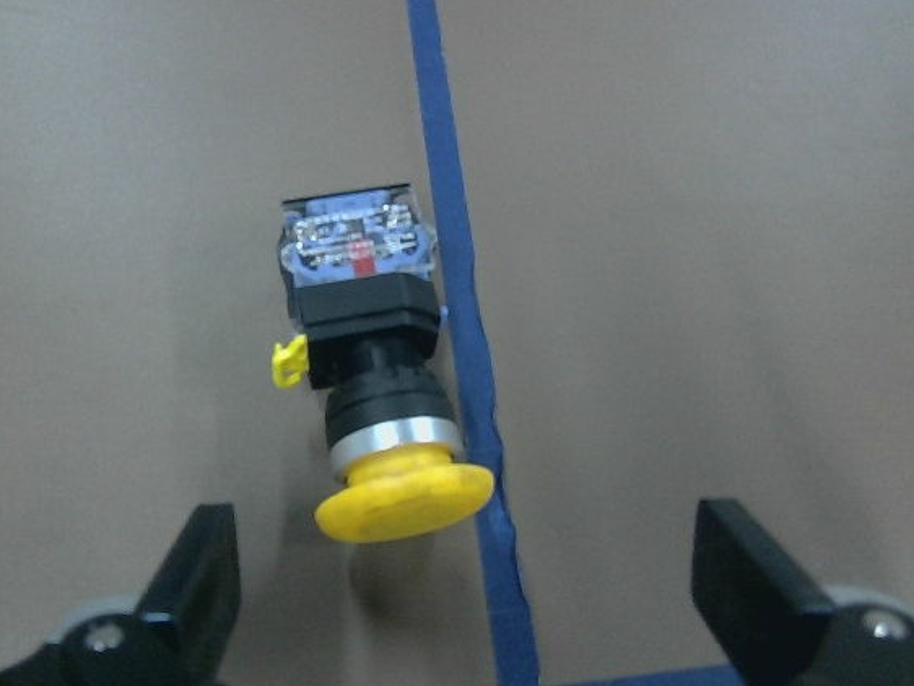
Measured along its longest side, the round yellow cap is about 3.7 cm.
The depth of the round yellow cap is 14.7 cm.
